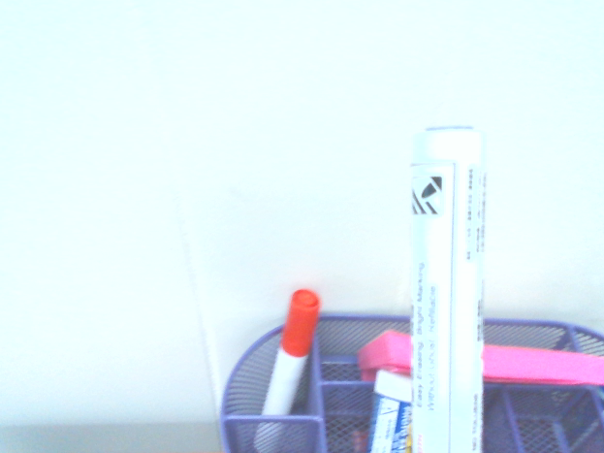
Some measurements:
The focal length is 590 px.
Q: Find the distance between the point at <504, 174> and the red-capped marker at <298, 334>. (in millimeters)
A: The distance is about 116 millimeters.
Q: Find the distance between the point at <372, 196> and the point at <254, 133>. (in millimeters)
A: The distance is about 57 millimeters.
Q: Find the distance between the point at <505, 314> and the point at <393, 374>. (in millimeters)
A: The distance is about 77 millimeters.
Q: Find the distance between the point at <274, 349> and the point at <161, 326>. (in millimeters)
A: The distance is about 58 millimeters.
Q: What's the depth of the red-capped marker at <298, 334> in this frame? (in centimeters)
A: Maybe 27.6 centimeters.
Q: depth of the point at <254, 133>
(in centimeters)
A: About 21.6 centimeters from the camera.
